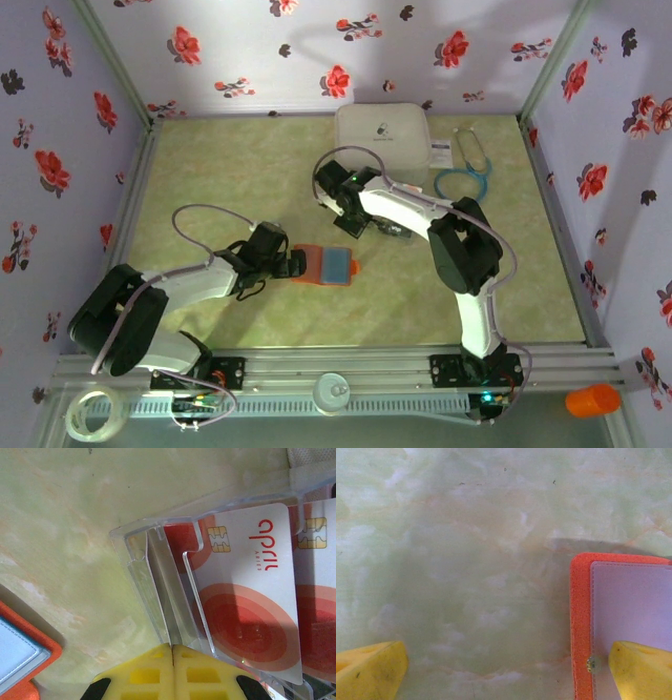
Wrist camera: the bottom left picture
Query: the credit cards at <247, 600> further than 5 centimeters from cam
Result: Yes
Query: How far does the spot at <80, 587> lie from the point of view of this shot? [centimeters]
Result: Approx. 12.1 centimeters
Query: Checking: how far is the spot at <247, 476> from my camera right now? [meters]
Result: Approx. 0.132 meters
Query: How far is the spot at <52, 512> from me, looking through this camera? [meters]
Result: Approx. 0.105 meters
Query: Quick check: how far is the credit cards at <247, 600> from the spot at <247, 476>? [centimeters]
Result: Approx. 9.1 centimeters
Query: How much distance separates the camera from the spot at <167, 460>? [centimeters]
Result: Approx. 11.5 centimeters
